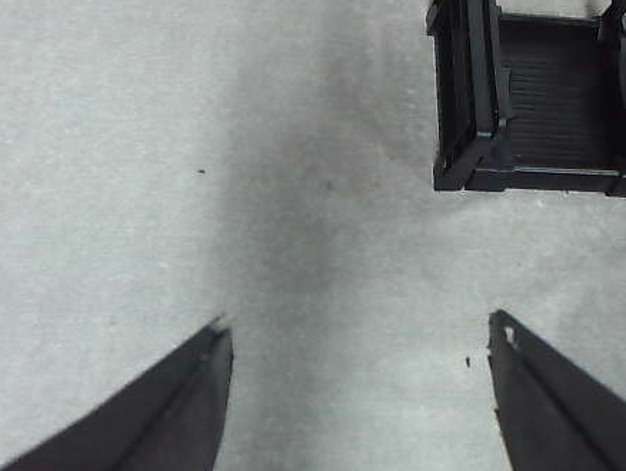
How much do the fingers need to go left or right to get in line with the rack at pixel (566, 106)? [centimeters]
Right: 13.0 cm.
Distance the end effector must still advance to draw even with the rack at pixel (566, 106)? [centimeters]
30.1 cm.
